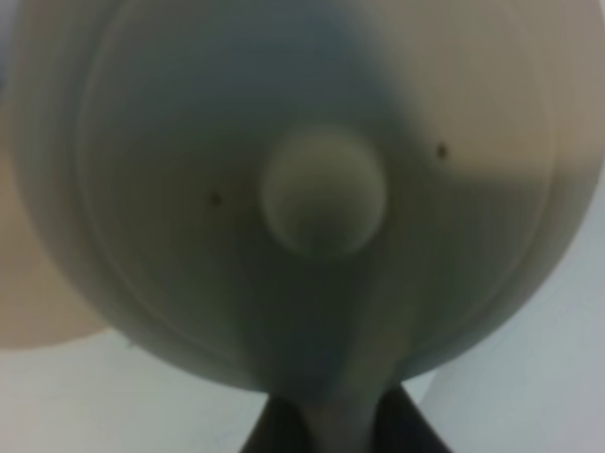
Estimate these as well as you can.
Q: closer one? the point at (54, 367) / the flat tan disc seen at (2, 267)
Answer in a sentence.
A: The flat tan disc seen at (2, 267) is closer.
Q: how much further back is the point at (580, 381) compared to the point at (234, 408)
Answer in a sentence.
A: The point at (580, 381) sits 3.4 inches further back.
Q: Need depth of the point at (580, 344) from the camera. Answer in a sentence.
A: The camera is 18.7 inches from the point at (580, 344).
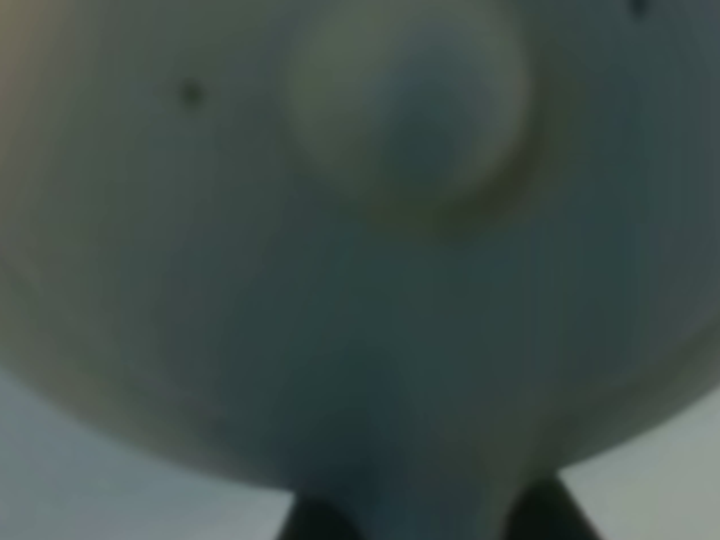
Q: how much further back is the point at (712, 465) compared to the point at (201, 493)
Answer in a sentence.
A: The point at (712, 465) sits 2.9 inches further back.
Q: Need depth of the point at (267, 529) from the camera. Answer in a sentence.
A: The camera is 10.1 inches from the point at (267, 529).
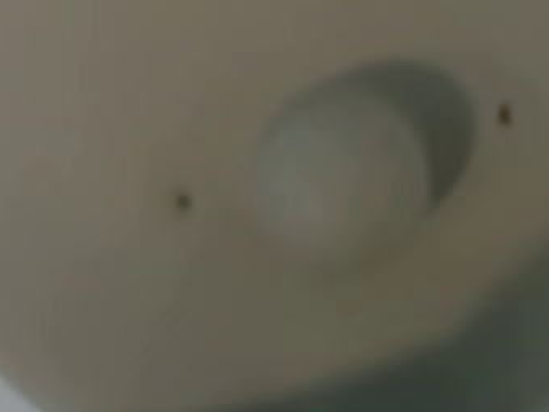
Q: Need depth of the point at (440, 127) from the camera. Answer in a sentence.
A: The camera is 5.3 inches from the point at (440, 127).
